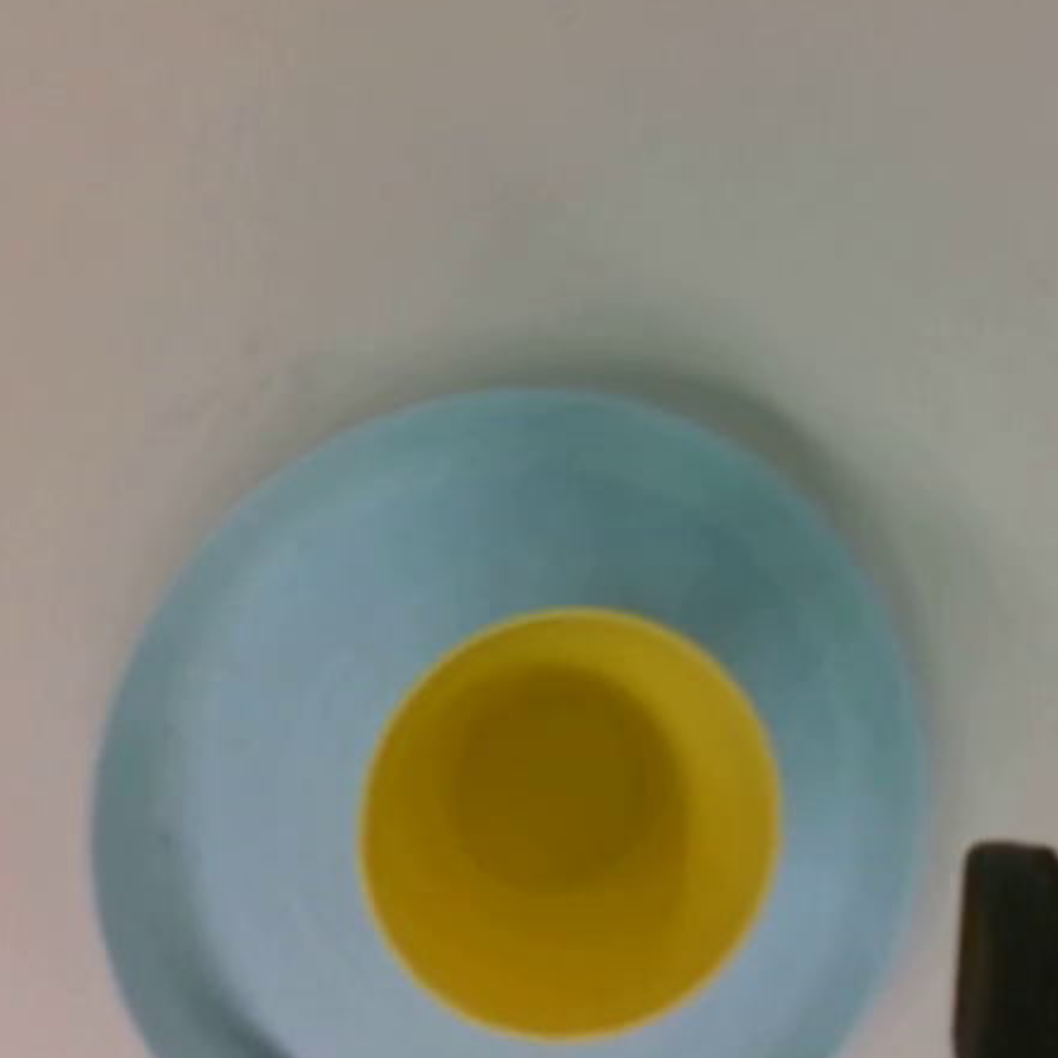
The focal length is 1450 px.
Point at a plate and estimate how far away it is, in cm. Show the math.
Location: (459, 514)
Endpoints: (104, 747), (924, 747)
Apparent size = 924 - 104 = 820 px
Physical size ≈ 19.2 cm
Depth = focal length * physical size / apparent size = 1450 * 19.2 / 820 = 34.0 cm
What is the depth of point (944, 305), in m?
0.36
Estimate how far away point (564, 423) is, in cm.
34.7
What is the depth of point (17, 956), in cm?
33.5
